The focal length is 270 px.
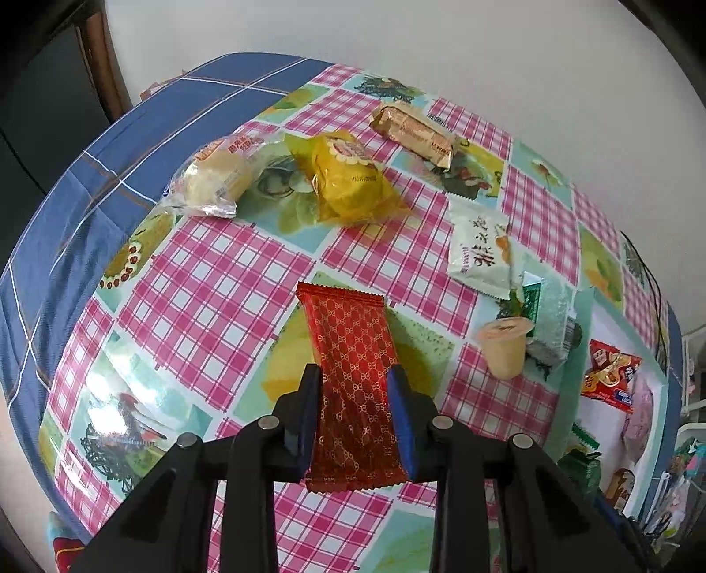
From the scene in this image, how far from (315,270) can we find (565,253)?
27.1cm

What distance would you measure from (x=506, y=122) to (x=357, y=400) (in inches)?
16.69

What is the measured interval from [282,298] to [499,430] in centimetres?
18.7

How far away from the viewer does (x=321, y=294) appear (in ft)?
0.515

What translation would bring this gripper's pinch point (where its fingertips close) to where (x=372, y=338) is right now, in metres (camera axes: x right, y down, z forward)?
(0.011, -0.016, 0.015)

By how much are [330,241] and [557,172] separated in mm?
374

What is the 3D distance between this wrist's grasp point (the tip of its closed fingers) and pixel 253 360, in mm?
71

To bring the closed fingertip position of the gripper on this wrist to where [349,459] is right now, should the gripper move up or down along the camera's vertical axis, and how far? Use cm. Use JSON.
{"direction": "down", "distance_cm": 2.8}

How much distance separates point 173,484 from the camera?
0.049 metres

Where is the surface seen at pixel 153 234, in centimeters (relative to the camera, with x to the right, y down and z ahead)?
(-17.1, -5.9, 18.3)

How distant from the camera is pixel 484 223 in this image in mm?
205

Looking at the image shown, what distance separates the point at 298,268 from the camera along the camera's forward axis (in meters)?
0.189

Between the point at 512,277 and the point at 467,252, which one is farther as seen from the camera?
the point at 512,277

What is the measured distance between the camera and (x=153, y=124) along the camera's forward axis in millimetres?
236

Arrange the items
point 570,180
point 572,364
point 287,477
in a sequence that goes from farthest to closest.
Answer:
point 570,180 → point 572,364 → point 287,477

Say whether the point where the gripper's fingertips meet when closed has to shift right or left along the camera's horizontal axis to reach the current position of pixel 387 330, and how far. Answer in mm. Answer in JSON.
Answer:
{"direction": "right", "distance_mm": 20}

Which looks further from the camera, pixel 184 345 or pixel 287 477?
pixel 184 345

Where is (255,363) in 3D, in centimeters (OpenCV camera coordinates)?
(-6.2, 3.9, 16.3)

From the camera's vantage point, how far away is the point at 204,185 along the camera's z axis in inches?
6.20

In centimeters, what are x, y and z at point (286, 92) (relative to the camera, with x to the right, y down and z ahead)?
(-8.6, -27.8, 27.2)

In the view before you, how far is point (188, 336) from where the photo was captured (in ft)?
0.529

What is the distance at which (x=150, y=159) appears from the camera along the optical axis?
0.213 metres

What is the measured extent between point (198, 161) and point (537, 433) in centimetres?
33.7

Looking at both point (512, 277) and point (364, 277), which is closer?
point (364, 277)

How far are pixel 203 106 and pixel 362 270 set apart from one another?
326mm

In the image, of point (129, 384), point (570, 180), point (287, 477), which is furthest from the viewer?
point (570, 180)

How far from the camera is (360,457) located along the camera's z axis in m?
0.099
